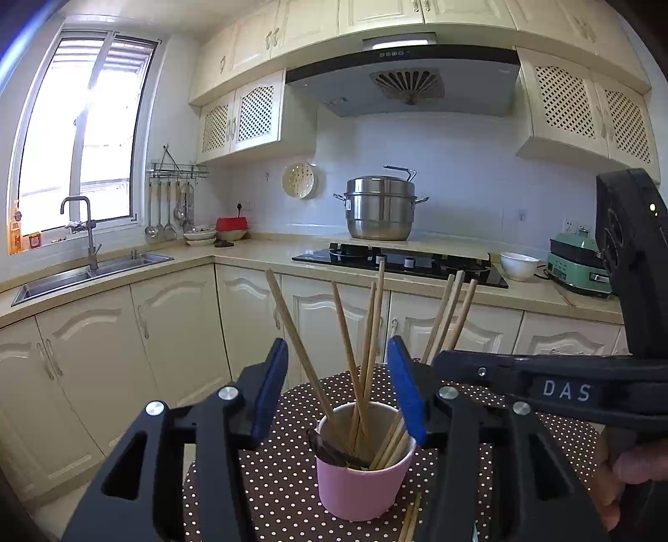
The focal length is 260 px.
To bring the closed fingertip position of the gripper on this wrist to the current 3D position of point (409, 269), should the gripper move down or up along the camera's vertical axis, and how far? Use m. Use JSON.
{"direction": "up", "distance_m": 0.063}

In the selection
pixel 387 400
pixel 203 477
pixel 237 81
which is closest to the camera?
pixel 203 477

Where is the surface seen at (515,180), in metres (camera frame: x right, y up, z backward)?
(0.804, 0.437, -0.887)

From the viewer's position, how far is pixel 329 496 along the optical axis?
0.167m

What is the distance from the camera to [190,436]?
60mm

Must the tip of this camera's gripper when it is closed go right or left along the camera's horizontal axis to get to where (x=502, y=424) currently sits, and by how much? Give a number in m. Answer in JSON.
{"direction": "right", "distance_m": 0.054}

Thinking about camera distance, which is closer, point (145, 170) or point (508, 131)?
point (508, 131)

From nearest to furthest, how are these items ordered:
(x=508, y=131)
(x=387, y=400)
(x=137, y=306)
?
(x=387, y=400) → (x=137, y=306) → (x=508, y=131)

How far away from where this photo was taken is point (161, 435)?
0.051m

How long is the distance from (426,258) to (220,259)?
831mm

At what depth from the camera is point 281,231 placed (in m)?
1.510

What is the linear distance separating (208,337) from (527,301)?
1228mm

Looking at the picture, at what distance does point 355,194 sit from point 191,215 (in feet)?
3.510

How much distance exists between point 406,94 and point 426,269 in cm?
73.8

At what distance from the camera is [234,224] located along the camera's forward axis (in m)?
1.474

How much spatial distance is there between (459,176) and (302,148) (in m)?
0.807

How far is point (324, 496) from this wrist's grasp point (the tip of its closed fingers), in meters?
0.176

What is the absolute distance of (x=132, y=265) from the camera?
0.831 meters

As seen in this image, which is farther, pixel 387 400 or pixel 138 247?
pixel 138 247

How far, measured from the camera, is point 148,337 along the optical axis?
761 mm

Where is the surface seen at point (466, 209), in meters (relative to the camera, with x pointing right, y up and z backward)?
(0.593, 0.310, -1.031)

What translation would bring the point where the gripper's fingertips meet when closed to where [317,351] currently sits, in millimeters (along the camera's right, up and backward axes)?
(-72, -239, -797)

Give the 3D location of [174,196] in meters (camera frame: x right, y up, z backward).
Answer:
(-0.963, 0.485, -1.247)

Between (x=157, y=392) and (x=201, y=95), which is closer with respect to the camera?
(x=157, y=392)

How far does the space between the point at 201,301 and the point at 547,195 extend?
5.343 ft

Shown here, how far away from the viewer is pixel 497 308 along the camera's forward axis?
59.4 centimetres

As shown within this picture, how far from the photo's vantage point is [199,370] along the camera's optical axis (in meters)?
1.016
